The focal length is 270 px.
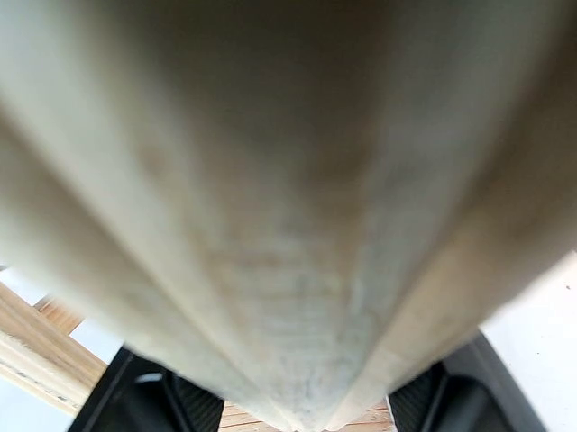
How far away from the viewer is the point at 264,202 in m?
0.040

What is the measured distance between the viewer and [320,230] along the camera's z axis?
43 mm

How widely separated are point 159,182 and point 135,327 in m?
0.030

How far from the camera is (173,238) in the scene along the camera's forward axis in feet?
0.142

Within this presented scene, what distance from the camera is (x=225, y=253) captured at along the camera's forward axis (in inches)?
1.78

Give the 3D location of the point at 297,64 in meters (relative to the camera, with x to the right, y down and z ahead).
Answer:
(0.000, -0.020, 0.033)

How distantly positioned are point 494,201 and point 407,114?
0.063 feet

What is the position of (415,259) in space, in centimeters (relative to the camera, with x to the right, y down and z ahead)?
(2.0, 0.4, 4.7)

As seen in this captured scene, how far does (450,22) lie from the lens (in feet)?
0.107

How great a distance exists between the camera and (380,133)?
36 mm

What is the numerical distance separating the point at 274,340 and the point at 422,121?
0.046 meters

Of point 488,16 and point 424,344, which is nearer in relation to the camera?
point 488,16

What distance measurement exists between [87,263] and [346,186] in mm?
47

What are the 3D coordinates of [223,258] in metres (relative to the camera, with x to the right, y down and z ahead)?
(-0.013, 0.004, 0.046)

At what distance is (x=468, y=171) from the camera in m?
0.039

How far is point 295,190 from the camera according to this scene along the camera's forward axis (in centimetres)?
3.9

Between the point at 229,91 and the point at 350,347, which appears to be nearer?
the point at 229,91

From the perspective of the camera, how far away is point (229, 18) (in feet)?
0.106

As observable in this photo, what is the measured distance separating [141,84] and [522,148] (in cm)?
5.3

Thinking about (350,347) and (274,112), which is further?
(350,347)

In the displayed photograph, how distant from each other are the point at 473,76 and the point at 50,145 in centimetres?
6.2
